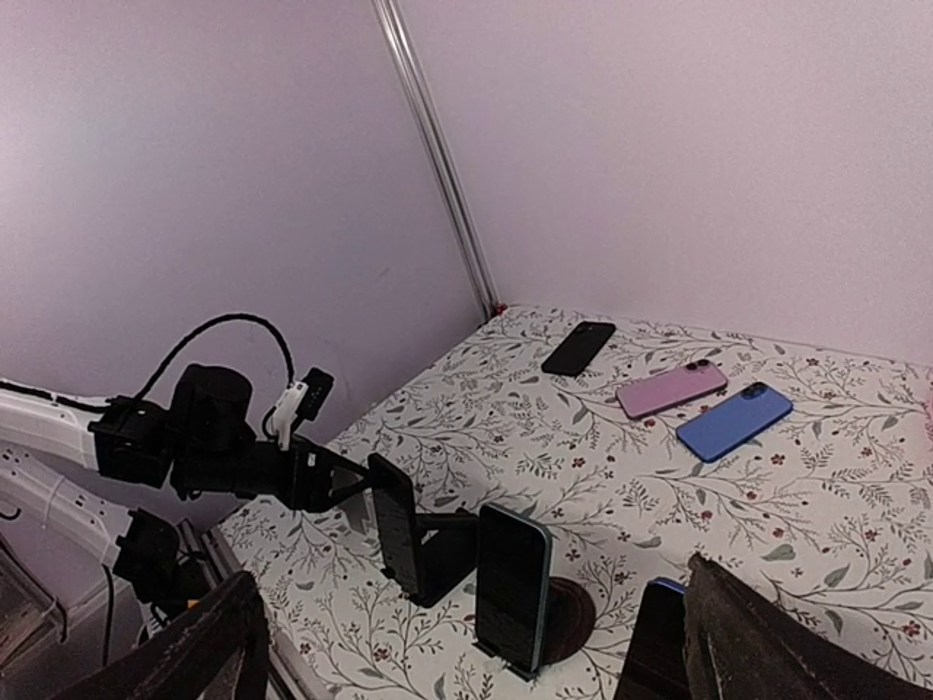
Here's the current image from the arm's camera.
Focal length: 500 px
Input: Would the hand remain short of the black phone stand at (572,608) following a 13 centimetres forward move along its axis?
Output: Yes.
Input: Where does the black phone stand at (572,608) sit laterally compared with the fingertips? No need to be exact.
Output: Right: 9 centimetres.
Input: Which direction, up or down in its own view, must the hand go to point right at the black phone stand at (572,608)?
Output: Down.
